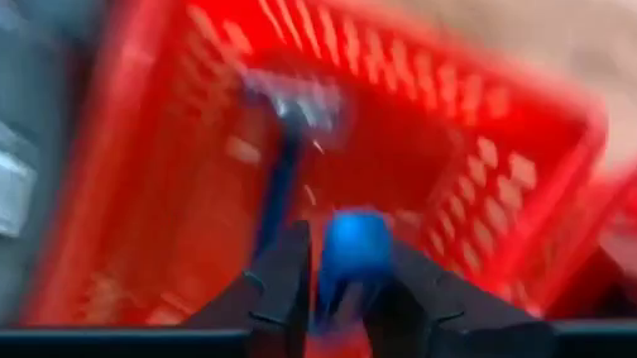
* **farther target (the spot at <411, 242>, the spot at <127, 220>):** the spot at <411, 242>
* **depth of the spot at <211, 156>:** 0.17 m
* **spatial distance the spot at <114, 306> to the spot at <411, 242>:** 0.12 m
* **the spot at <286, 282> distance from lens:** 0.07 m
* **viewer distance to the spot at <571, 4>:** 0.14 m
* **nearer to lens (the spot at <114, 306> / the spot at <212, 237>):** the spot at <114, 306>
